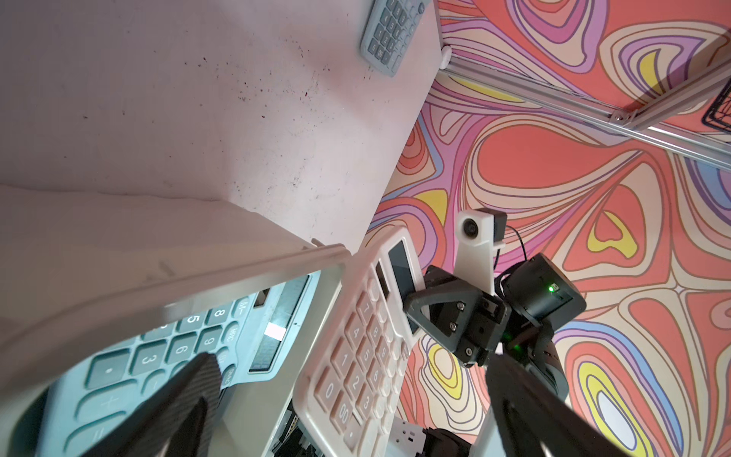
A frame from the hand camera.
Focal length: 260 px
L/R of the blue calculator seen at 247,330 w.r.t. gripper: left
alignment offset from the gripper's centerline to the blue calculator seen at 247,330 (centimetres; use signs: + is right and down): [-10, 8]
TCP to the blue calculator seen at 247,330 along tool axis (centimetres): 9
